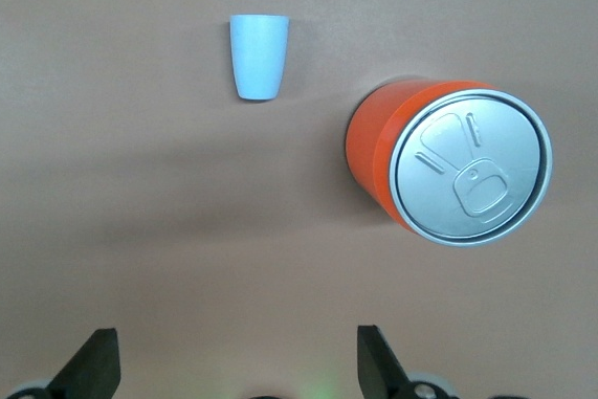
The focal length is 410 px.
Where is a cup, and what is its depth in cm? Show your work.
Pixel: (259, 36)
Edges: (259, 15), (259, 100)
Size in pixels = 100 - 15 = 85 px
Physical size ≈ 10.8 cm
Depth = focal length * physical size / size in pixels = 410 * 10.8 / 85 = 52.1 cm
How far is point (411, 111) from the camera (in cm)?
41.1
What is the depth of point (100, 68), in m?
0.585
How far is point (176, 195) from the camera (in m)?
0.634
